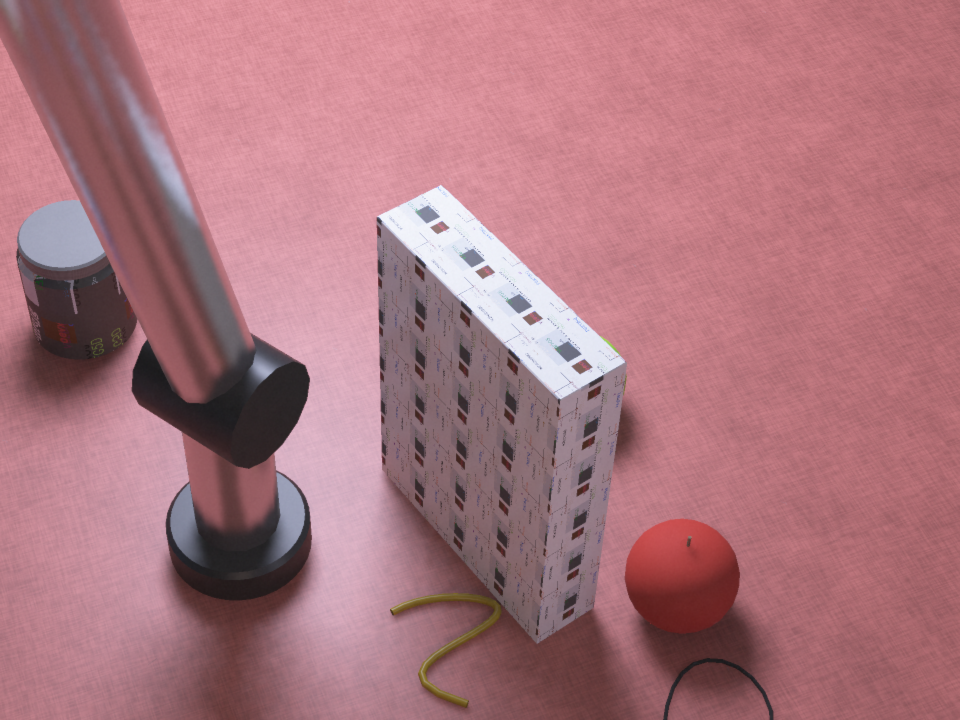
What's the range from the camera to the spot at x=937, y=317? (in metres)
Answer:
Maybe 1.56 meters.
farther from camera: the spot at x=592, y=449 or the jar at x=71, y=284?
Answer:
That's the jar at x=71, y=284.
Distance of the box at x=495, y=410 from the lens? (in metres)
Answer:
1.20 meters, roughly.
Depth of the spot at x=427, y=487 from the viewer? (in metres)
Answer:
About 1.37 meters from the camera.
